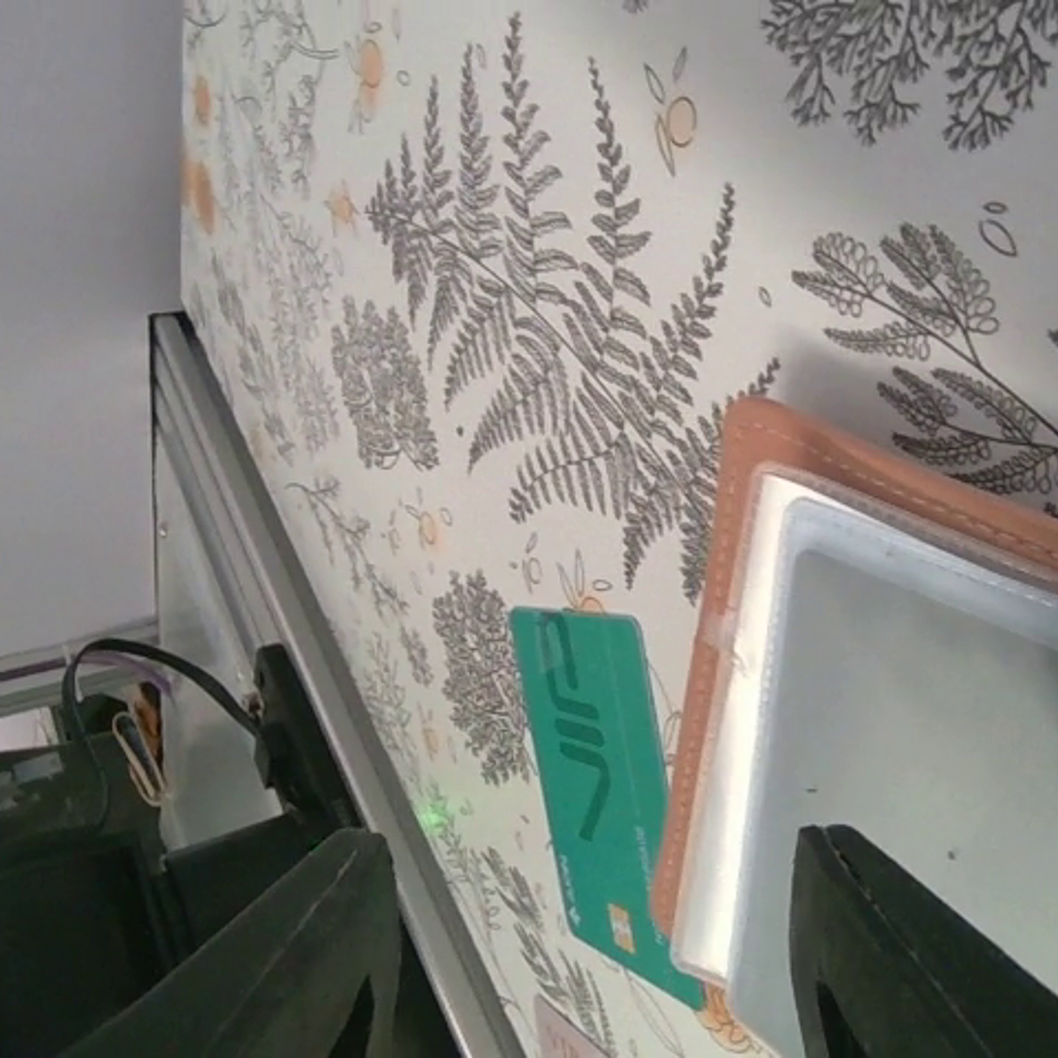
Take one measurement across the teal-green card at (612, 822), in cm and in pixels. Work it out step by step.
Physical span ≈ 8.6 cm
Opposite edges: (572, 612), (642, 978)
Span in pixels = √((642 − 572)² + (978 − 612)²) = 373 px
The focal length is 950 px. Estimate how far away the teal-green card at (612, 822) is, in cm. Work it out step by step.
Distance = focal length × physical span / span in pixels = 950 × 8.6 / 373 = 21.9 cm
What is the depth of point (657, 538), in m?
0.180
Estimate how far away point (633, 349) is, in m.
0.174
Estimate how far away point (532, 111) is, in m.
0.186
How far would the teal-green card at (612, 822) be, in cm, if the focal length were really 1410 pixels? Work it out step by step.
Distance = focal length × physical span / span in pixels = 1410 × 8.6 / 373 = 32.5 cm
